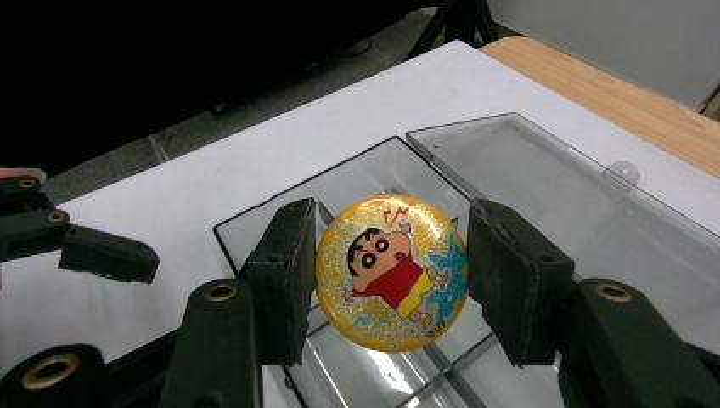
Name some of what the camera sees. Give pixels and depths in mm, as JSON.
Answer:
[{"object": "flat lid", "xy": [562, 181], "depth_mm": 254}, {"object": "round yellow badge", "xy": [391, 274], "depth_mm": 86}]

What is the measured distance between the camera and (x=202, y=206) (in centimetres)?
26.6

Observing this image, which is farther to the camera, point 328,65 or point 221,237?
point 328,65

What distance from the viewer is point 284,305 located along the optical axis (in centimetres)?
6.9

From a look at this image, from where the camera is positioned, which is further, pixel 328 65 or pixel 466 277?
pixel 328 65

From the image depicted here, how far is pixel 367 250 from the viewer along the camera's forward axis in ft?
0.288

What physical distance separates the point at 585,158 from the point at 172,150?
1318mm

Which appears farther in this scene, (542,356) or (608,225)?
(608,225)

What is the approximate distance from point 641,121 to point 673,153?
4.3cm

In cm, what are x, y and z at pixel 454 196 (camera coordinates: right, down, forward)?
(5.3, -0.4, 20.8)

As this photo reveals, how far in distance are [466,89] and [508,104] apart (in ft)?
0.132

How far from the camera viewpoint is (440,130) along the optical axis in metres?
0.249

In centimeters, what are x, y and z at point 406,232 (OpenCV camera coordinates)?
(1.1, 0.7, 8.9)

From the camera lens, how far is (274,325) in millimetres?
70

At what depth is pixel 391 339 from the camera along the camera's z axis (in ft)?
0.275

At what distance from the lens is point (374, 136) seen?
0.301m

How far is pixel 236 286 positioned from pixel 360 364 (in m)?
0.138

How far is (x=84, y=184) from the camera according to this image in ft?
3.951
